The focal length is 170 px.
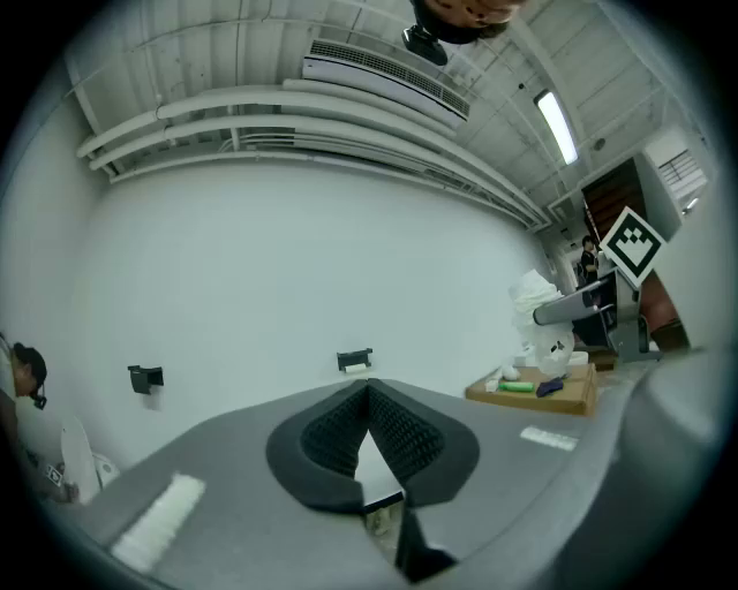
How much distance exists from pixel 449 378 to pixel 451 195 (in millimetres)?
1896

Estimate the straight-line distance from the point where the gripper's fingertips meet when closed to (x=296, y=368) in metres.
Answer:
0.834

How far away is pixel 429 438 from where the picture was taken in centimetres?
5.8

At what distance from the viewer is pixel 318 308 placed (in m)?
0.909

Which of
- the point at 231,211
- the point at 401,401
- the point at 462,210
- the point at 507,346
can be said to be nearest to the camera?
the point at 401,401

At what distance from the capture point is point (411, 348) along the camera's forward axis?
1044mm

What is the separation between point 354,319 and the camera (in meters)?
0.964

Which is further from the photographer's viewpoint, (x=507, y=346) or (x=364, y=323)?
(x=507, y=346)

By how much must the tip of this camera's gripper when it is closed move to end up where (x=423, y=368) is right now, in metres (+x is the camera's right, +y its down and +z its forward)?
(0.344, 0.425, 0.931)

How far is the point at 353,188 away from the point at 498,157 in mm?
1958

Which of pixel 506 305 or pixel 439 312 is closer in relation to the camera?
pixel 439 312

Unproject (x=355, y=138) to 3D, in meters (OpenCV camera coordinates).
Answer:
(-0.101, -1.208, 1.093)

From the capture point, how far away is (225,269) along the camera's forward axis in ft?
2.547

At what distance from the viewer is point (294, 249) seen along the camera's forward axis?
0.946 meters

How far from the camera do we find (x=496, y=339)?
1391 millimetres

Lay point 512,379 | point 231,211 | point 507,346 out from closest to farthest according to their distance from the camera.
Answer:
point 231,211, point 512,379, point 507,346

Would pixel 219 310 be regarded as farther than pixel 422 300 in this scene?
No

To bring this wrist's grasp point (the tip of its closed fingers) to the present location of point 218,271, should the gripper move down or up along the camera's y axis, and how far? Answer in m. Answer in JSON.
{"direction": "up", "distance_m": 0.173}

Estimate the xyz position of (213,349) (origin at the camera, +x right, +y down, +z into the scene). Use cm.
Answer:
(-75.2, 27.3, 66.3)

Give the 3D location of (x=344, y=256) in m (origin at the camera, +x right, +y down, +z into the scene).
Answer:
(-0.150, -0.229, 1.046)

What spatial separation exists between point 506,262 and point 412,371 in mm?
1907

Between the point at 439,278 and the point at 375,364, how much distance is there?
813 millimetres

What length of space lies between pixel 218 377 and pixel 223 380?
0.095 feet

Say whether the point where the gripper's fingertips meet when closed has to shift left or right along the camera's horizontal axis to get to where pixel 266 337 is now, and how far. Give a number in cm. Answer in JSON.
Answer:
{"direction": "left", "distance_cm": 51.0}

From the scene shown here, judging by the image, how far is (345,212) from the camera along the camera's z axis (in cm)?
113.9

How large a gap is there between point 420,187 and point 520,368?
1.952 m

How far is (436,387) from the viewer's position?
1.035m
